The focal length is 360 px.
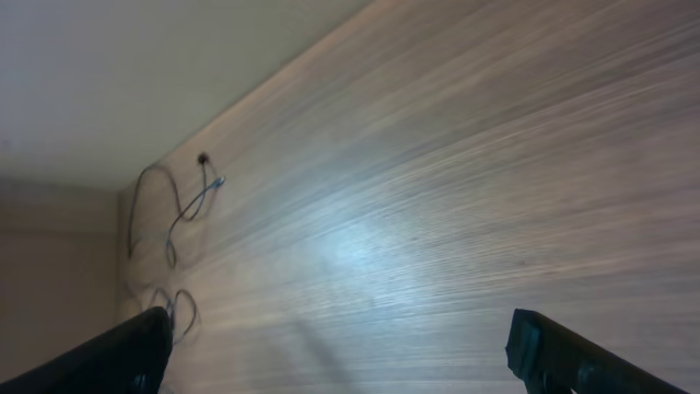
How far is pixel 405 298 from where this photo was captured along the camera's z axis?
38.9 centimetres

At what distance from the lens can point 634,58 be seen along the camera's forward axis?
290mm

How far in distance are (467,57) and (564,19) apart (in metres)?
0.091

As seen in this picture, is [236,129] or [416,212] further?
[236,129]

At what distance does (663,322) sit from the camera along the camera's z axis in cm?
26.1

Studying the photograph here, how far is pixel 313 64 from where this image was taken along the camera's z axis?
52.4 centimetres

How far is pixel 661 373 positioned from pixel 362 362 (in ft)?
0.885

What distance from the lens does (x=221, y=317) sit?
0.584m

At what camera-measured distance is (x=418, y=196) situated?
395mm

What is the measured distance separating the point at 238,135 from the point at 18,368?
2.096 ft

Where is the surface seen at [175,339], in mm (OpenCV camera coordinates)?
(-321, 270, 663)

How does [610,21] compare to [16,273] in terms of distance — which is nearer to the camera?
[610,21]

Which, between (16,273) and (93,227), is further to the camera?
(93,227)

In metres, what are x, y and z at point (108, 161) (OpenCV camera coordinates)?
(-0.511, -0.075, 0.757)

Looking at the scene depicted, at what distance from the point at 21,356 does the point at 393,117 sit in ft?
2.811

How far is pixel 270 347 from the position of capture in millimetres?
506

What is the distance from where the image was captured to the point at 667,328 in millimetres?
259
